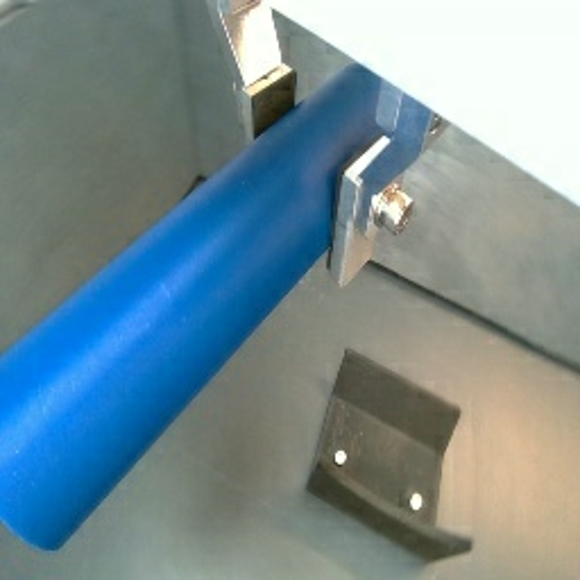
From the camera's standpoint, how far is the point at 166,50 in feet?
1.492

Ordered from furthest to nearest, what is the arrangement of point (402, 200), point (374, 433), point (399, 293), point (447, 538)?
point (399, 293) → point (374, 433) → point (447, 538) → point (402, 200)

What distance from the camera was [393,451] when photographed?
0.350m

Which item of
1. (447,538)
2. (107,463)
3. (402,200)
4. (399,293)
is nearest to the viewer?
(107,463)

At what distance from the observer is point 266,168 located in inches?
4.80

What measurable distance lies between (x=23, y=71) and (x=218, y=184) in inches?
13.24

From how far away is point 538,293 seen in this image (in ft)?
1.360

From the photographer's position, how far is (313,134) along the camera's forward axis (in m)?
0.131

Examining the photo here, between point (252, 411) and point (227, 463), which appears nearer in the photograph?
point (227, 463)

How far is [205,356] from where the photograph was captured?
10.8cm

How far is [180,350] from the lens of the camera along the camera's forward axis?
102 mm

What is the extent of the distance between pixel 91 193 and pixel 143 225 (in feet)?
0.206

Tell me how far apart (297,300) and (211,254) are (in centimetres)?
32.0

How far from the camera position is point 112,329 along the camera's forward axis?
3.77 inches

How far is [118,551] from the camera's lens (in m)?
0.300

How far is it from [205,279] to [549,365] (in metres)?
0.465

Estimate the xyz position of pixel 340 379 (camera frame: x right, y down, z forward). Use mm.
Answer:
(60, 67, 366)

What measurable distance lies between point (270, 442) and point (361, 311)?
0.528ft

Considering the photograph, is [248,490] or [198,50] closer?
[248,490]

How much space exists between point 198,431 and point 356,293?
0.723 feet

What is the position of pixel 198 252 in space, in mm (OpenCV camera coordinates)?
(-26, -9, 108)

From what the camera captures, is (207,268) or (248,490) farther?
(248,490)

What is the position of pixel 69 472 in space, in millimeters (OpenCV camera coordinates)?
(-54, 34, 88)
